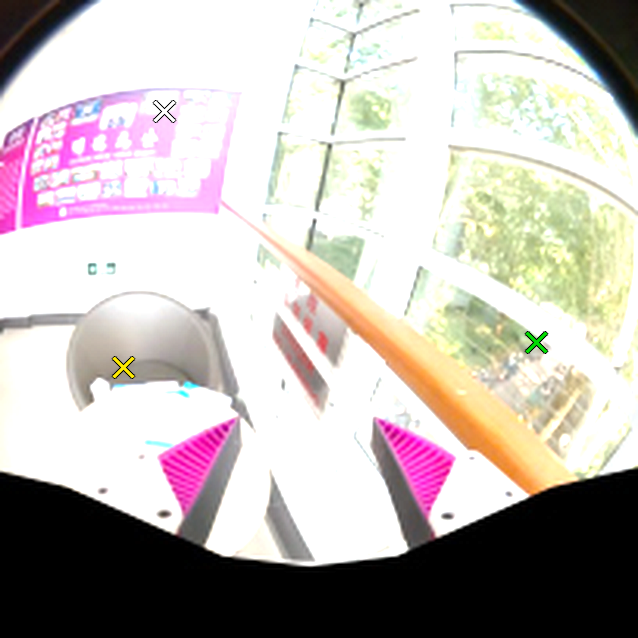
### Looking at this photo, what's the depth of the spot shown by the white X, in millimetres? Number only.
1448

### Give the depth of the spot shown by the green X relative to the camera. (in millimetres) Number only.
953

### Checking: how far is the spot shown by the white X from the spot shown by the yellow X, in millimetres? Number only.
2014

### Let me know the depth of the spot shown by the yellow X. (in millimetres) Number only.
1150

